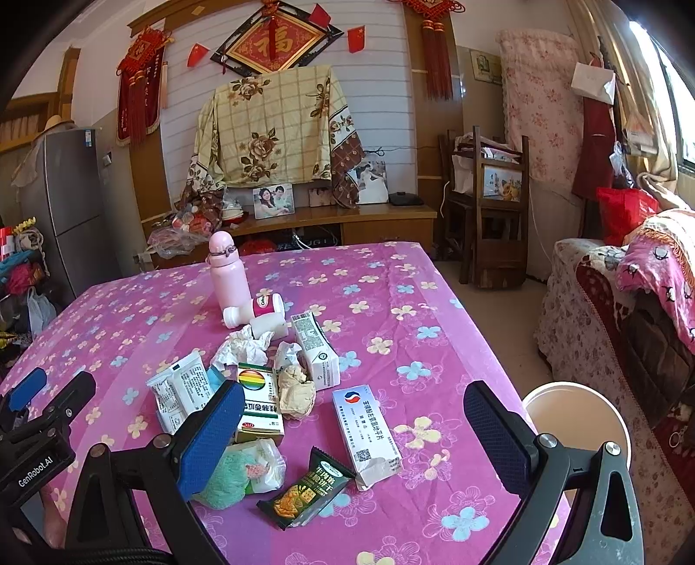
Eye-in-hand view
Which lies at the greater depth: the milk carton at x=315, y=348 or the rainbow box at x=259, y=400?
The milk carton.
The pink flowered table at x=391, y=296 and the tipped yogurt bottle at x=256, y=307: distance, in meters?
Approximately 0.259 m.
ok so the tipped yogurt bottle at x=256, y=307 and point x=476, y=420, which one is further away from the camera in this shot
The tipped yogurt bottle at x=256, y=307.
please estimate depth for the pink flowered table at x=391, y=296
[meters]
Approximately 0.530 m.
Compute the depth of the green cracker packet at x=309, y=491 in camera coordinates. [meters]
Approximately 0.194 m.
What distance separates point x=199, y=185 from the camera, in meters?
Approximately 1.315 m.
